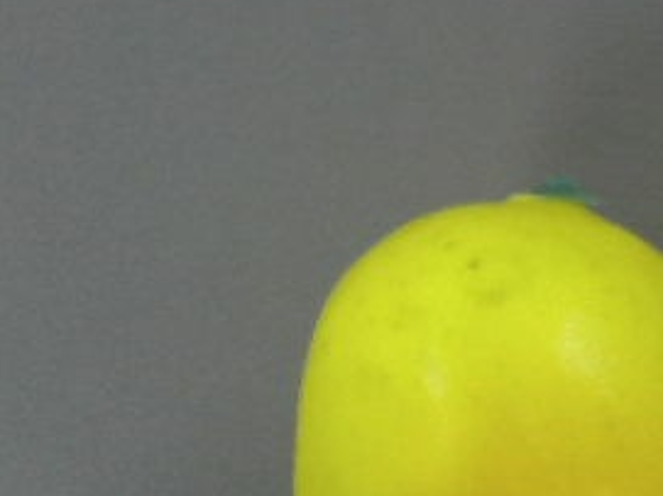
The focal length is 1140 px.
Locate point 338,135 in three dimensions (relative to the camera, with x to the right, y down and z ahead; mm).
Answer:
(1, -19, 193)

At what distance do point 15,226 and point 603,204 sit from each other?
0.324 ft

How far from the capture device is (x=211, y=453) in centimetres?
19.8

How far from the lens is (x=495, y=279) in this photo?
0.14m

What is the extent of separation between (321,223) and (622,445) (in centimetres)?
7.6

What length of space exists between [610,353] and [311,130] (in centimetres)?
7.5

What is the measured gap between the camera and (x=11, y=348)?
20.0 cm

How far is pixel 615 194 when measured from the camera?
189 mm

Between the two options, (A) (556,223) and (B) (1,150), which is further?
(B) (1,150)

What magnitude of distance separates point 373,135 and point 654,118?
48 mm

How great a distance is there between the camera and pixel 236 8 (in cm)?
19.4

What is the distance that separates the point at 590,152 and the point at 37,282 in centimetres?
9.6

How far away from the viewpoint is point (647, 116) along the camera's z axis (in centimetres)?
18.8

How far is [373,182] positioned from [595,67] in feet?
0.14

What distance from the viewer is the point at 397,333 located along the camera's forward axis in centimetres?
14.4

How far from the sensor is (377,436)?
0.14 metres

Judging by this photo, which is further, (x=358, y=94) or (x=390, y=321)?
(x=358, y=94)

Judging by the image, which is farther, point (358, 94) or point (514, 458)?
point (358, 94)

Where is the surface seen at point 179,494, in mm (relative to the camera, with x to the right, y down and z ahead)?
(-25, 41, 199)

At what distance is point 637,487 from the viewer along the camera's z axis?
132 millimetres

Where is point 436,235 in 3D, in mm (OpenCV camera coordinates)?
(14, -2, 152)
